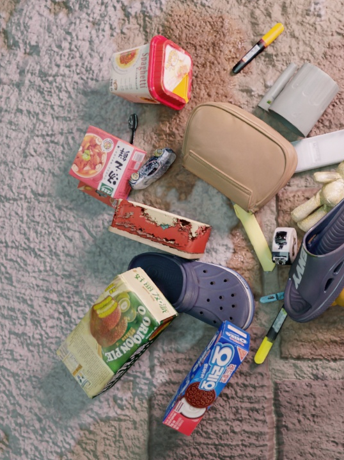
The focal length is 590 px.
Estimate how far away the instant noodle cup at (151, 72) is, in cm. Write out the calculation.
Edge pixels: (110, 72), (192, 72)
True size parallel to the image plane ≈ 15.1 cm
Apparent size = 192 − 110 = 82 px
Depth = focal length × true size / apparent size = 590 × 15.1 / 82 = 108.6 cm
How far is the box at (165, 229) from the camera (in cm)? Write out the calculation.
Edge pixels: (113, 215), (206, 244)
True size parallel to the image plane ≈ 17.6 cm
Apparent size = √((206 − 113)² + (244 − 215)²) = 97 px
Depth = focal length × true size / apparent size = 590 × 17.6 / 97 = 107.1 cm
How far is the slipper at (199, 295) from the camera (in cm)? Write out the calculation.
Edge pixels: (129, 262), (254, 313)
True size parallel to the image plane ≈ 23.9 cm
Apparent size = √((254 − 129)² + (313 − 262)²) = 135 px
Depth = focal length × true size / apparent size = 590 × 23.9 / 135 = 104.5 cm
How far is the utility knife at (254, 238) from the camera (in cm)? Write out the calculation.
Edge pixels: (236, 204), (270, 271)
True size parallel to the image plane ≈ 13.6 cm
Apparent size = √((270 − 236)² + (271 − 204)²) = 75 px
Depth = focal length × true size / apparent size = 590 × 13.6 / 75 = 107.0 cm
